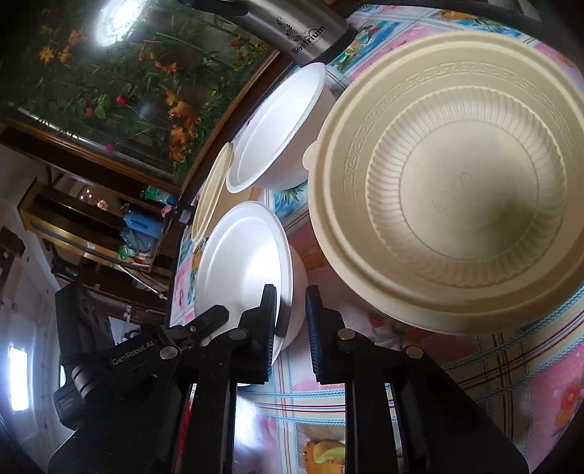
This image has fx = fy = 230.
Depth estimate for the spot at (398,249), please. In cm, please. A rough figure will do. 10 centimeters
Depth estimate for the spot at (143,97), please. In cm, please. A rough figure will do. 87 centimeters
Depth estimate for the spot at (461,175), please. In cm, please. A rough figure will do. 9 centimeters
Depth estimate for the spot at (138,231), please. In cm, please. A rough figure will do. 156 centimeters
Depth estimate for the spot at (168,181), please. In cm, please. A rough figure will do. 135 centimeters
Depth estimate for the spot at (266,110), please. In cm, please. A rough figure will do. 24 centimeters
